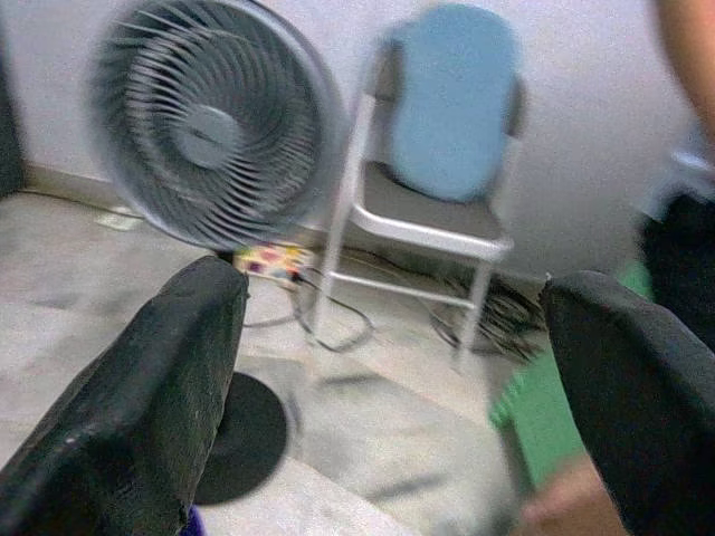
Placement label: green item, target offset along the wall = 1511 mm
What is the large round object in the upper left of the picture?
It is an electric fan.
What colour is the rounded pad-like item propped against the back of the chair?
The rounded item is light blue.
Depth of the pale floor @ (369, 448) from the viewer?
Roughly 96.0cm.
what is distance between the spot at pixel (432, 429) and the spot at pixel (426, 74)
About 81.9cm.
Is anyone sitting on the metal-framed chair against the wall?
No, nobody is sitting on the chair.
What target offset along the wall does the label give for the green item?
The label gives a target offset of 1511 mm.
